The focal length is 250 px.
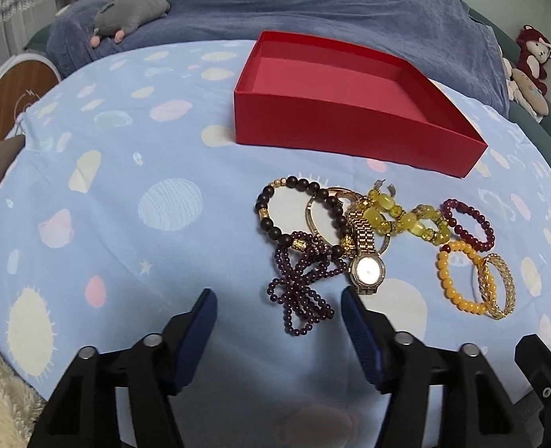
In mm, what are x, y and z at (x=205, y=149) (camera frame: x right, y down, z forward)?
(-57, -60, 188)

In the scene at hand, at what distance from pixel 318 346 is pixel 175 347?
2.93 inches

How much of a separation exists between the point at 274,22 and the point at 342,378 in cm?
101.8

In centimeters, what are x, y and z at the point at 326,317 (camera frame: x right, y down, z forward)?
(2.7, 4.9, 12.1)

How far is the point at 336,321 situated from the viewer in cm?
12.3

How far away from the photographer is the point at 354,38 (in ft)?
2.270

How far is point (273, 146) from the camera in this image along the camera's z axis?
0.641 feet

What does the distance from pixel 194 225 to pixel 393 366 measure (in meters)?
0.132

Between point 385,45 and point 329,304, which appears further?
point 385,45

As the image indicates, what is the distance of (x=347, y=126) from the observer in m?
0.173

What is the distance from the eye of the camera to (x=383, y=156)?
0.195m

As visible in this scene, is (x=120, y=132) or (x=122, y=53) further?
(x=122, y=53)

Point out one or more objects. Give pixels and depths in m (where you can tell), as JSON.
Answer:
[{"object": "gold watch", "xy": [367, 267], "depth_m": 0.135}, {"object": "yellow-green bead bracelet", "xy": [409, 217]}, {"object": "purple bead strand", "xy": [301, 286]}, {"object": "dark bead bracelet", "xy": [297, 215]}, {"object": "counter", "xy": [118, 215], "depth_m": 0.146}]

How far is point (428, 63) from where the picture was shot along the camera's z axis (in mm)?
703

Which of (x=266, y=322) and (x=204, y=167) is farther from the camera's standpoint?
(x=204, y=167)

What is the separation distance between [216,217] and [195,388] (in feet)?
0.337

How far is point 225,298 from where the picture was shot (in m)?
0.125

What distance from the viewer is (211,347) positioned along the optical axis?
109 millimetres
